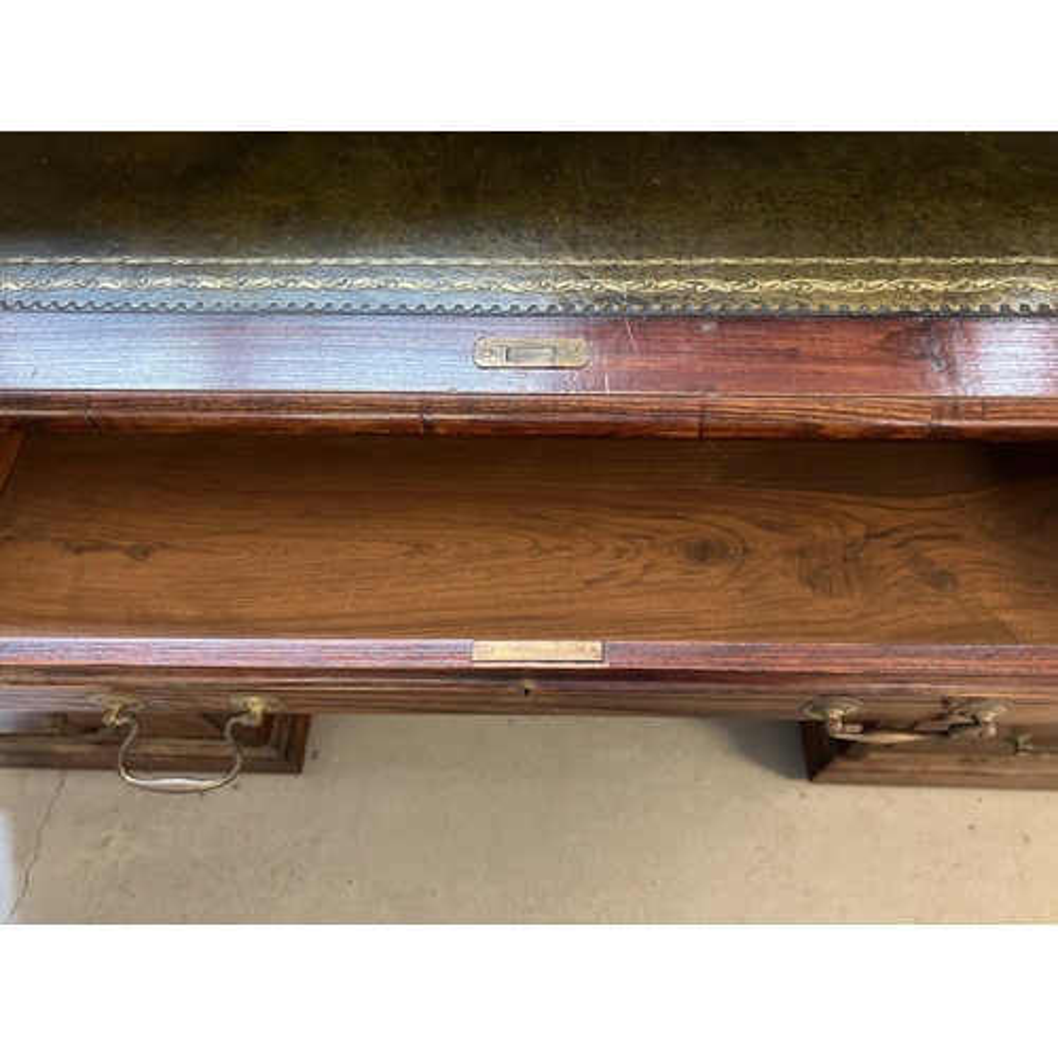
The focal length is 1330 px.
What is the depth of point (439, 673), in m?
0.71
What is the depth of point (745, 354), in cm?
74.5
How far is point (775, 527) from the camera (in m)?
0.86
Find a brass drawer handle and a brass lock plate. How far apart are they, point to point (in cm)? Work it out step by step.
Brass drawer handle: pixel (855, 733), depth ≈ 75.8 cm
Brass lock plate: pixel (532, 352), depth ≈ 74.6 cm
Gap across the image ≈ 28.5 cm
Depth gap = 75.8 - 74.6 = 1.2 cm
Straight-line distance = sqrt(gap across the image^2 + depth gap^2) = sqrt(28.5^2 + 1.2^2) = 28.5 cm
